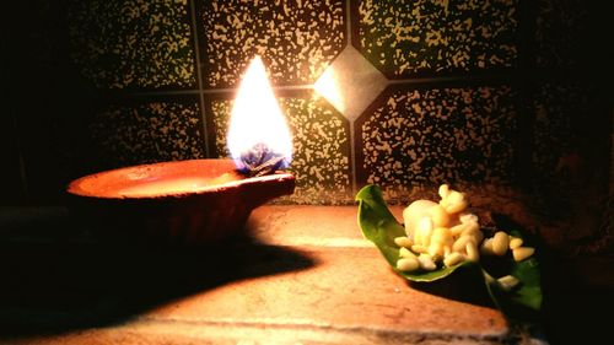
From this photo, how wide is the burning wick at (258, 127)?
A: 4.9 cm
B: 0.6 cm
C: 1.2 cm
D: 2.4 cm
D
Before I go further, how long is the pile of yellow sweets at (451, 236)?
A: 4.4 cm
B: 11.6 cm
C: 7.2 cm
A
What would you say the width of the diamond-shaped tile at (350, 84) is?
2.8 cm
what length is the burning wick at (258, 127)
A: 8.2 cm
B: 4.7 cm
B
